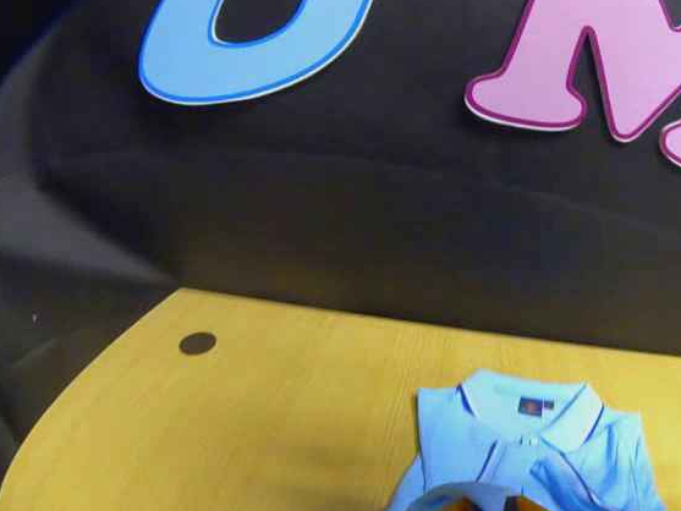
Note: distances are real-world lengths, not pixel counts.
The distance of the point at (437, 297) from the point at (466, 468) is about 9.8 in.
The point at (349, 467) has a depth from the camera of 11.9 in.
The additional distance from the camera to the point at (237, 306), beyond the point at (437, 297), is 4.0 in.
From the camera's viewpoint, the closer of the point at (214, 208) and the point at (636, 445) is the point at (636, 445).
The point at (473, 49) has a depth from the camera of 12.1 in.
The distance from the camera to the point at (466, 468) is 10.9 in.
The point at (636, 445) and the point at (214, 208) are 22.3 in apart.
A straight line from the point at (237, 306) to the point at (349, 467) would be 13.5 in long.
